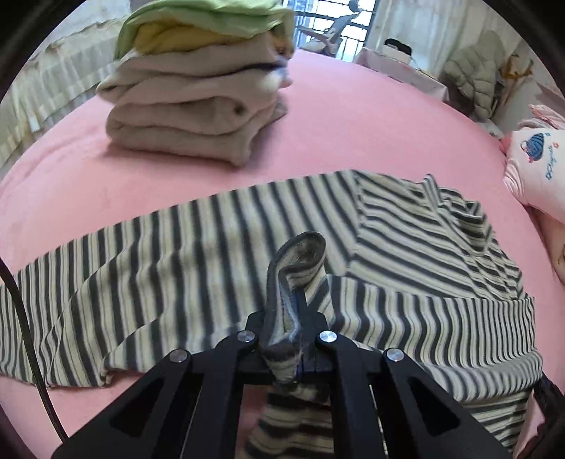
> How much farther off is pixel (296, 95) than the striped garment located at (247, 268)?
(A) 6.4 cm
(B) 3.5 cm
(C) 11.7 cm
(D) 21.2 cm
(D)
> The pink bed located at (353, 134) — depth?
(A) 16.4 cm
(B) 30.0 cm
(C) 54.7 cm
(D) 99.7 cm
(B)
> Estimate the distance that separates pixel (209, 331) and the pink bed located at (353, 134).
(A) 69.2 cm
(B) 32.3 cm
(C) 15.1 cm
(B)
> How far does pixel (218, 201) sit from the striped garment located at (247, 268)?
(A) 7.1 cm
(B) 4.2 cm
(A)
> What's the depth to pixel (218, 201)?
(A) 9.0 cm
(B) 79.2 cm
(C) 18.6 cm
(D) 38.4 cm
(C)
